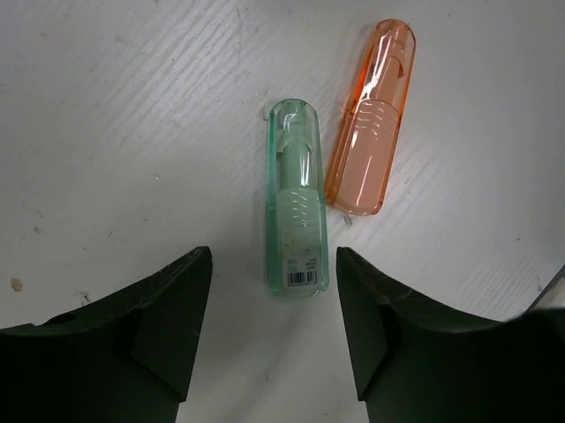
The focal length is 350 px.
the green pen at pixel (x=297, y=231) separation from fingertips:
1.5 centimeters
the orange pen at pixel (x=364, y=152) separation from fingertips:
5.9 centimeters
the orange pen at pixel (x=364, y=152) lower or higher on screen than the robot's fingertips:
higher
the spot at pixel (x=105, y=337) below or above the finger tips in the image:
below
